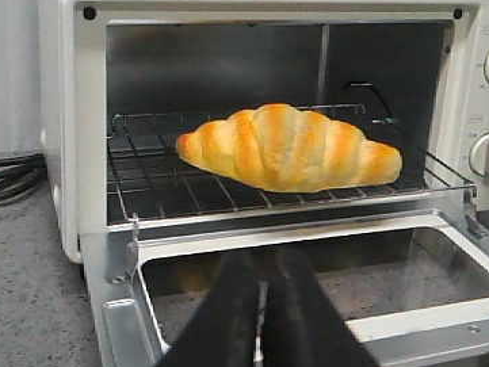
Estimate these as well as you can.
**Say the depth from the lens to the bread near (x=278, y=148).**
The camera is separated from the bread near (x=278, y=148) by 43.6 centimetres.

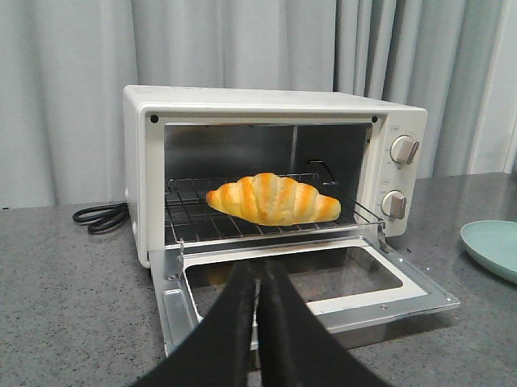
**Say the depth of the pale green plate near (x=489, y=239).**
The camera is separated from the pale green plate near (x=489, y=239) by 59.1 centimetres.

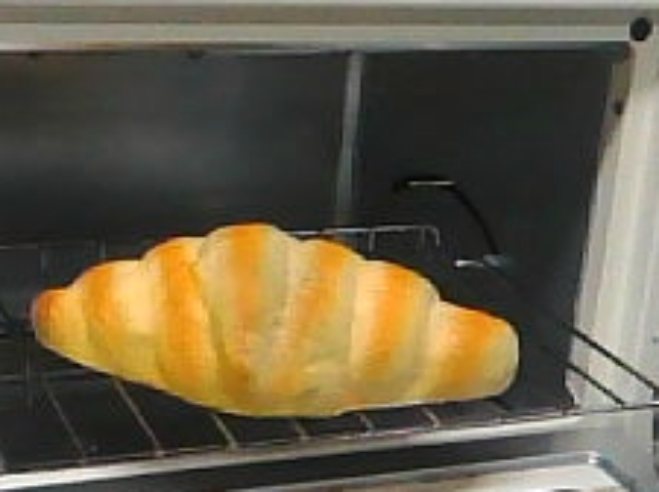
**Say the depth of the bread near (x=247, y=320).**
The camera is separated from the bread near (x=247, y=320) by 43.6 centimetres.

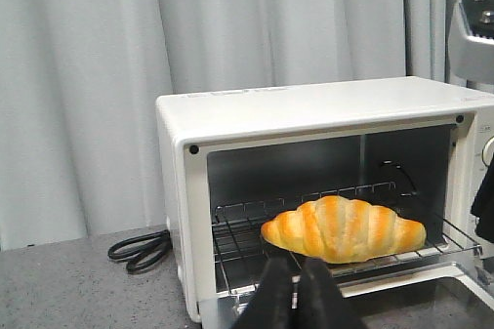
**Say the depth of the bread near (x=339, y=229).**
The camera is separated from the bread near (x=339, y=229) by 43.8 centimetres.

